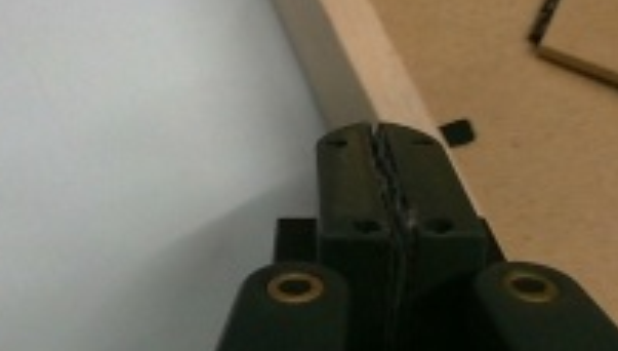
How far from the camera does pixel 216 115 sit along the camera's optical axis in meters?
0.14

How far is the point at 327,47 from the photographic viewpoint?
0.424ft

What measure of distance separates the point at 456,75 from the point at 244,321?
0.07 m

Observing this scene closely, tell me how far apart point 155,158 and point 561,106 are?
0.260 feet

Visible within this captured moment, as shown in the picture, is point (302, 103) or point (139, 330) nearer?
point (139, 330)

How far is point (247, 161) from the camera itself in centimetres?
13.9

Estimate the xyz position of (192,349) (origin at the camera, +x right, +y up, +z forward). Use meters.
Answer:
(-0.021, -0.031, 0.120)

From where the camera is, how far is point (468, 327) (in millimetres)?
71

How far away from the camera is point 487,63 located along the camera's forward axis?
121 millimetres

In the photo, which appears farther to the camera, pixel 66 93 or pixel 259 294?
pixel 66 93

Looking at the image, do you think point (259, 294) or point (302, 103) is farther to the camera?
point (302, 103)

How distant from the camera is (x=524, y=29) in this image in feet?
0.42

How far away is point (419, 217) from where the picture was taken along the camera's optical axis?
7.4 centimetres

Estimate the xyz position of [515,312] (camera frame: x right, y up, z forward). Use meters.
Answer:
(0.020, -0.013, 0.065)

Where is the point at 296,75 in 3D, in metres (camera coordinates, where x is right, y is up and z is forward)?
(-0.003, 0.023, 0.152)

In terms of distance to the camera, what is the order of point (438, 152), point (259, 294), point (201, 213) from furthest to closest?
point (201, 213) → point (438, 152) → point (259, 294)

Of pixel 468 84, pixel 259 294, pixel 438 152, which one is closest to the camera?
pixel 259 294

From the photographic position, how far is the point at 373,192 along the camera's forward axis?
80mm

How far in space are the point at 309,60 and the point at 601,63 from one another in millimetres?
57

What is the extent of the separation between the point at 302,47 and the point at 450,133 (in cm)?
5.1

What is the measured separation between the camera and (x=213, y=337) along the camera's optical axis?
121mm

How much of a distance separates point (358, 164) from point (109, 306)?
0.201ft
